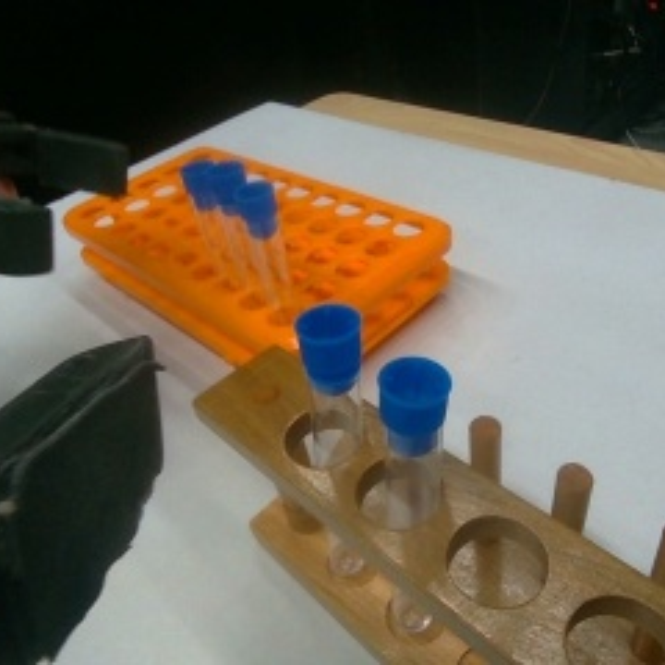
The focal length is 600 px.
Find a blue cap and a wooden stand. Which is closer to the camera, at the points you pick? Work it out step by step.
Blue cap: at (328, 325), depth ≈ 15.1 cm
Wooden stand: at (533, 599), depth ≈ 12.9 cm
Depths: 12.9 < 15.1
Closer to the camera: wooden stand
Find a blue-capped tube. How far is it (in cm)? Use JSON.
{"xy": [256, 195], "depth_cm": 24.1}
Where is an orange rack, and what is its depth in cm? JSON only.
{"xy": [364, 245], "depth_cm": 31.9}
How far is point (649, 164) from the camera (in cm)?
48.3
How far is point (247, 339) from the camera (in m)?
0.282
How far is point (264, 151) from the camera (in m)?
0.561
